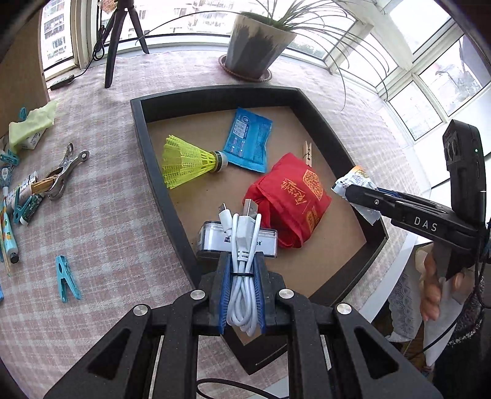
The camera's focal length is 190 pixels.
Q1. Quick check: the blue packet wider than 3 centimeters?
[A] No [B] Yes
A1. B

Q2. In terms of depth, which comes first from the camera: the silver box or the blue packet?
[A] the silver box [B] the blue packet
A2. A

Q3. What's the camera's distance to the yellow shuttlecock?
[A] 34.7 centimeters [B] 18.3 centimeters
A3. B

